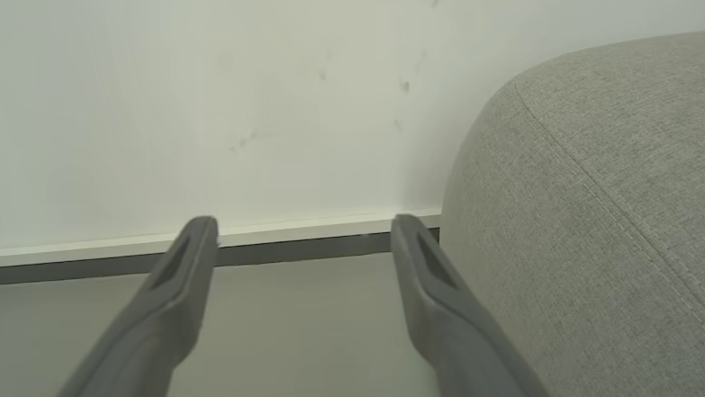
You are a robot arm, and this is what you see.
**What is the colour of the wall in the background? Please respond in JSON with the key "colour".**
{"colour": "white"}

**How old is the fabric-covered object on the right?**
Its age cannot be determined.

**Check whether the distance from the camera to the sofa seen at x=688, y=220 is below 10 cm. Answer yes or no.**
No.

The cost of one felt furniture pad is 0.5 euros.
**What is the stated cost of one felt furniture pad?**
The stated cost of one felt furniture pad is 0.5 euros.

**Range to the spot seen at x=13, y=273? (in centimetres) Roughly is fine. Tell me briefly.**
61 cm from the camera.

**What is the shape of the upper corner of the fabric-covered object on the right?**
Rounded and smoothly curved.

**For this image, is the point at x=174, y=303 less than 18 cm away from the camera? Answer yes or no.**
Yes.

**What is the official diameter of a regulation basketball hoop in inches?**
A regulation basketball hoop has a diameter of 18 inches.

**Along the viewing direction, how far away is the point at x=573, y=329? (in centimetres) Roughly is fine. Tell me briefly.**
22 cm or so.

